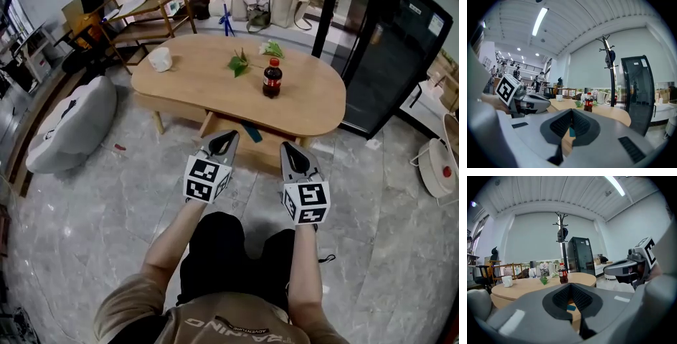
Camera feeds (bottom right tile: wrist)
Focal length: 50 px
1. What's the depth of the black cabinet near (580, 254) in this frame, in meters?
about 0.854 m
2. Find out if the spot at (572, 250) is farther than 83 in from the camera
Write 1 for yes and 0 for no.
0
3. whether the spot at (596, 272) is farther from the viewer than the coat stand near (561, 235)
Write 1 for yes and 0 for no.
1
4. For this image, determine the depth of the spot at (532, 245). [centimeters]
about 112.2 cm
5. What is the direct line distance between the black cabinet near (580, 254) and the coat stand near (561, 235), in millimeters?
about 504 mm
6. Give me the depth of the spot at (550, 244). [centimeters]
about 129.7 cm
